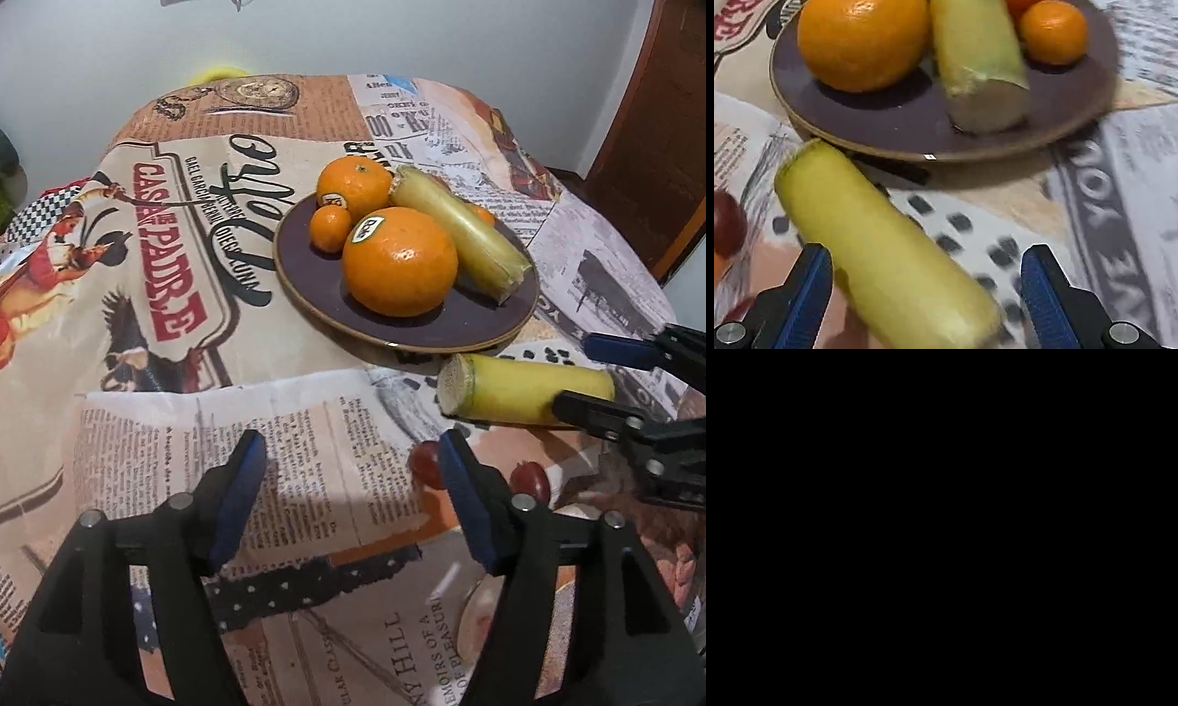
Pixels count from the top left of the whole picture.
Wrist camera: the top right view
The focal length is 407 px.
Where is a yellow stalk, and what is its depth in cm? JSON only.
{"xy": [887, 269], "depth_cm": 12.3}
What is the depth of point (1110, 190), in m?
0.168
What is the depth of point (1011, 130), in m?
0.172
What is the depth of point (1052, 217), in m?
0.162
